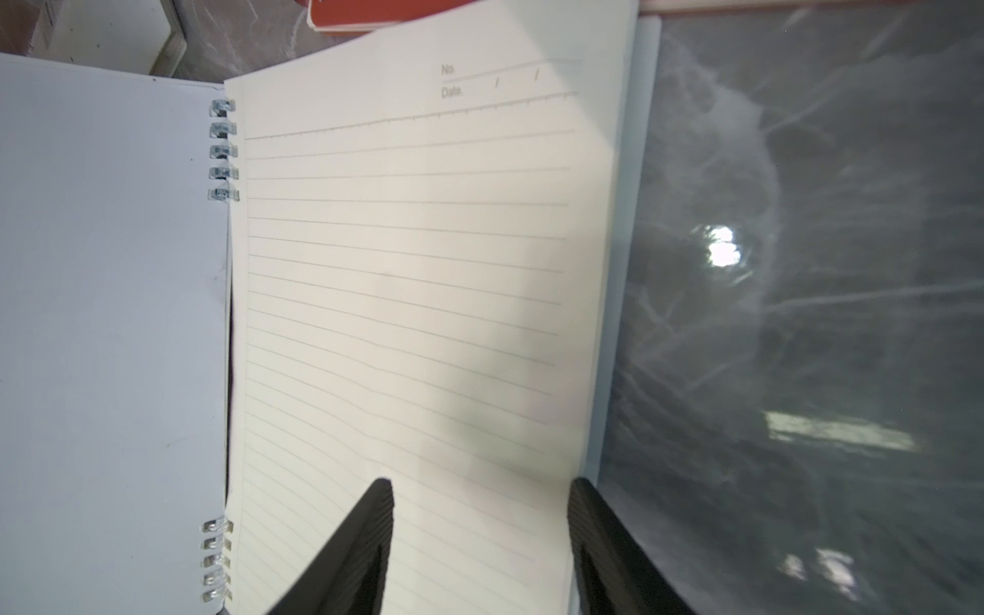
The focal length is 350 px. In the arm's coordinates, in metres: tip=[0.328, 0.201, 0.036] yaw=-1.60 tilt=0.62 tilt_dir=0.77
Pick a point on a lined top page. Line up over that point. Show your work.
Lined top page: pixel (405, 293)
Going straight down, the gripper lands at: (519, 457)
Error right in the picture ≈ -0.046 m
Error up in the picture ≈ 0.052 m
Picture right, in the arm's axes = (cos(yaw), sin(yaw)) = (cos(-1.60), sin(-1.60)) = (-0.029, -1.000)
Picture up, in the arm's axes = (-sin(yaw), cos(yaw)) = (1.000, -0.029)
Move = error right × picture right + error up × picture up = -0.046 × (-0.029, -1.000) + 0.052 × (1.000, -0.029) = (0.053, 0.044) m
New position = tip + move = (0.328, 0.201) + (0.053, 0.044) = (0.381, 0.245) m
Distance to move = √(0.053² + 0.044²) = 0.069 m
Lined up already (within 0.02 m)? 0.069 ≥ 0.02, so no
